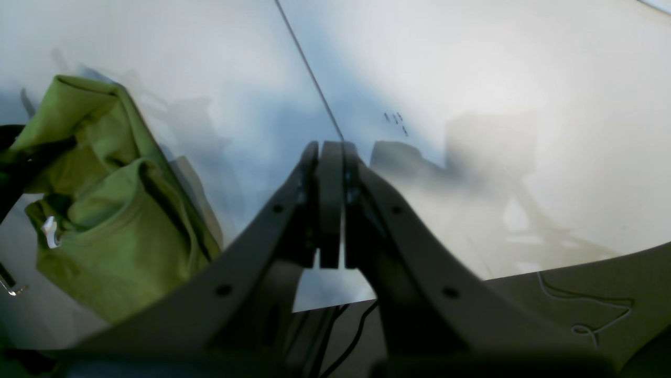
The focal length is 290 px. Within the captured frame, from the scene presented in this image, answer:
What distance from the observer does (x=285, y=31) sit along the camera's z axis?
0.163 m

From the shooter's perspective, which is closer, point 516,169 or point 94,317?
point 516,169

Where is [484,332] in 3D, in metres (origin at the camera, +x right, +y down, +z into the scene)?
(0.026, 0.025, 0.050)

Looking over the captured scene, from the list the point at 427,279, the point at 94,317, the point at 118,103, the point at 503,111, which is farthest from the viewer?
the point at 94,317

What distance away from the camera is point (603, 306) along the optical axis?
17.6 cm

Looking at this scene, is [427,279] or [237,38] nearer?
[427,279]

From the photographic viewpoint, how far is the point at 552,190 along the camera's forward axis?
158 millimetres

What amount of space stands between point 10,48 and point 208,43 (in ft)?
0.637

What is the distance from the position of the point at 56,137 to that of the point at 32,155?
0.097ft

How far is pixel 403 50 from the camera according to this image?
0.151 metres

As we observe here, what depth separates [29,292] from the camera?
40.9 centimetres

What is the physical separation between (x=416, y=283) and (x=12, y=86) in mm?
370

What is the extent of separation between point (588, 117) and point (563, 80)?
2.3cm

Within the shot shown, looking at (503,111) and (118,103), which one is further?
(118,103)

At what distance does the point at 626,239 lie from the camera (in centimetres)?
15.7

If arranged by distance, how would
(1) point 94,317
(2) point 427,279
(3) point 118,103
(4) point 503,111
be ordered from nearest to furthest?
1. (2) point 427,279
2. (4) point 503,111
3. (3) point 118,103
4. (1) point 94,317

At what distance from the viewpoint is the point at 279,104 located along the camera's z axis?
0.183 m

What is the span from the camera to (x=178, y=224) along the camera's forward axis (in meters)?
0.246

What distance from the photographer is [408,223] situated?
7.7 cm

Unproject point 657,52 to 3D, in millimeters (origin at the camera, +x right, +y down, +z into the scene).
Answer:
(143, -61, 124)

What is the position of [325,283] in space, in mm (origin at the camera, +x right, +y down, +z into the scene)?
(-9, 77, 234)

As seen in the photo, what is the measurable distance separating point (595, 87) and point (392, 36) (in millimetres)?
101

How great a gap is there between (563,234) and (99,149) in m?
0.342
